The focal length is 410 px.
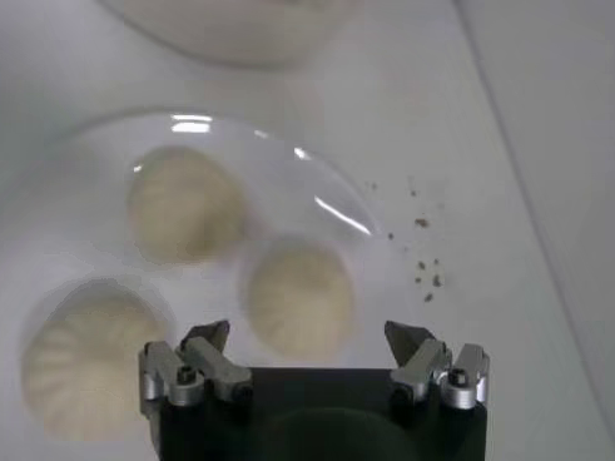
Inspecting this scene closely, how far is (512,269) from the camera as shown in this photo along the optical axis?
39.1 centimetres

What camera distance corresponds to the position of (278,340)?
299 millimetres

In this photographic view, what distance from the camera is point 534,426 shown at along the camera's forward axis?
36.1 cm

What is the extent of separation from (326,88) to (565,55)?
0.259 meters

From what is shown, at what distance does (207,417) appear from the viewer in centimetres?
13.7

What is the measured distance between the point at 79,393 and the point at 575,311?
0.432 metres

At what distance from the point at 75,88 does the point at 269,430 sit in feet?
0.923

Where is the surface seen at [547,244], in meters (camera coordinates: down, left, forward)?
(0.014, -0.236, 0.413)

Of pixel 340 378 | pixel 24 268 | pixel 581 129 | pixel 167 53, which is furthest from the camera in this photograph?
pixel 581 129

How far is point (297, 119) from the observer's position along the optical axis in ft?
1.144

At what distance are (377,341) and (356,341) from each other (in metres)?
0.019

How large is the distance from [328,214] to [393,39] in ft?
0.663

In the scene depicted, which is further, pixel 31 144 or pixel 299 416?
pixel 31 144

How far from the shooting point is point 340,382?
0.518 feet

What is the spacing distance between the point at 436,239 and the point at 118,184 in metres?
0.265

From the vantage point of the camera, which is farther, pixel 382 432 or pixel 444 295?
pixel 444 295

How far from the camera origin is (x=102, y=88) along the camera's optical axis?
0.298 meters

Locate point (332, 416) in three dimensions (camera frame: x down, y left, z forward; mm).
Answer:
(62, -8, 138)

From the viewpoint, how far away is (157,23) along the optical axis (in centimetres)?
32.6

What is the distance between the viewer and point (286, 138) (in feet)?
1.102

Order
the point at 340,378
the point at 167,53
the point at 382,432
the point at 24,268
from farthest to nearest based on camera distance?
the point at 167,53
the point at 24,268
the point at 340,378
the point at 382,432

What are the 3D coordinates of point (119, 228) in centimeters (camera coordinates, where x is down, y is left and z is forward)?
(-0.1, 13.0, 27.6)

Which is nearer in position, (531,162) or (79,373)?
(79,373)
